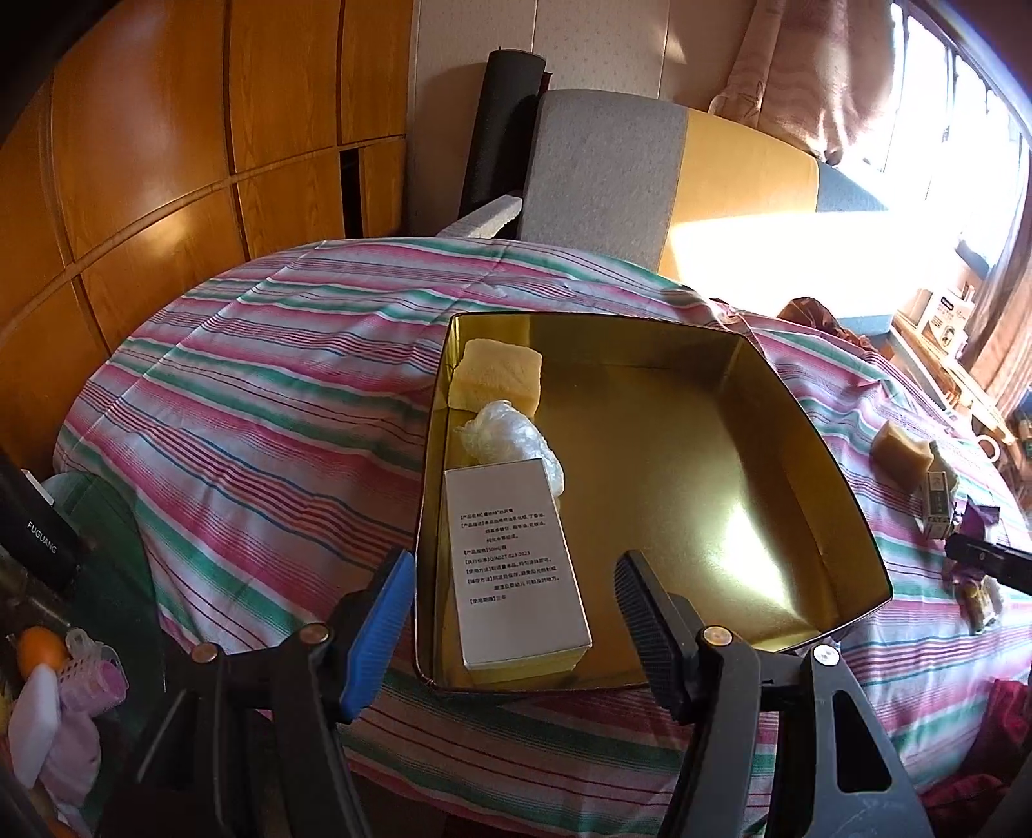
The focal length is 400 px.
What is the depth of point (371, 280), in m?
0.468
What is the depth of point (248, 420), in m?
0.284
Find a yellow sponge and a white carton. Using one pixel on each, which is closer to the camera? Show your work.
Yellow sponge: at (500, 381), depth: about 27.8 cm
White carton: at (516, 561), depth: about 16.0 cm
Compare the depths: 16.0 < 27.8
Answer: white carton
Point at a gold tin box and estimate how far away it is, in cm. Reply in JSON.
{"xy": [813, 477], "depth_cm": 24.0}
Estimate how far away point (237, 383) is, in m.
0.311
